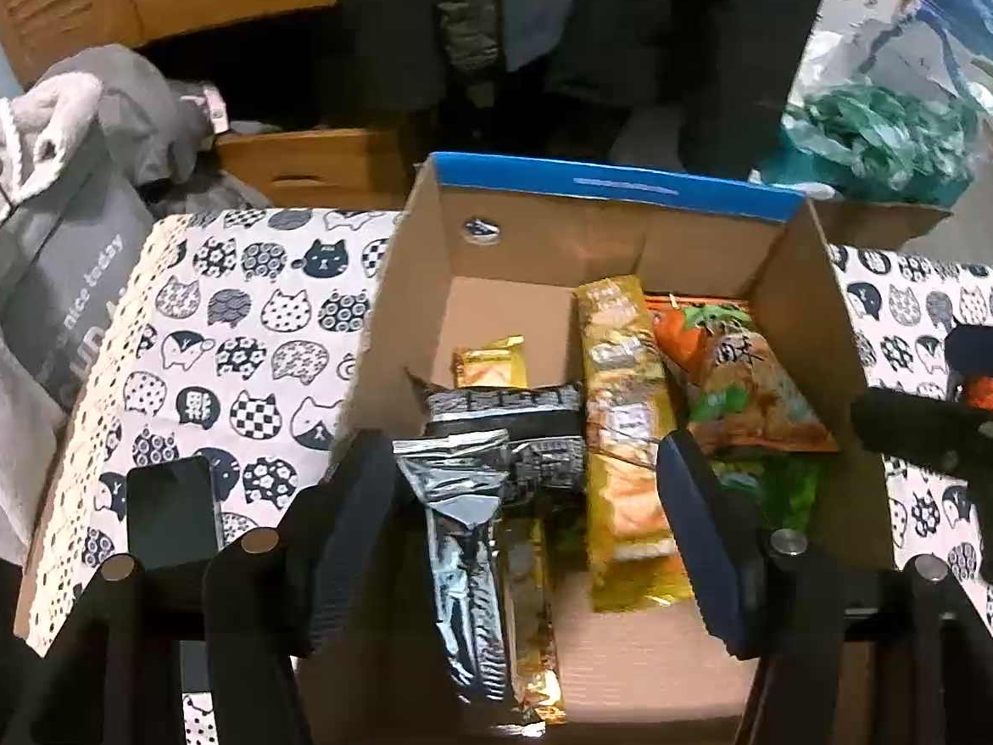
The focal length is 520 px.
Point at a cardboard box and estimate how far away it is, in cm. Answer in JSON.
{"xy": [493, 241], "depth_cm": 33.7}
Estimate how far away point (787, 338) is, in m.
0.283
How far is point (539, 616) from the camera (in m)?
0.216
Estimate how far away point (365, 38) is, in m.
0.509
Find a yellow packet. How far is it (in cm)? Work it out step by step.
Pixel: (499, 364)
Edge pixels: (454, 361), (524, 361)
Apparent span = 524 - 454 = 70 px
Actual span: about 4.1 cm
Depth = focal length * actual span / apparent span = 520 * 4.1 / 70 = 30.5 cm
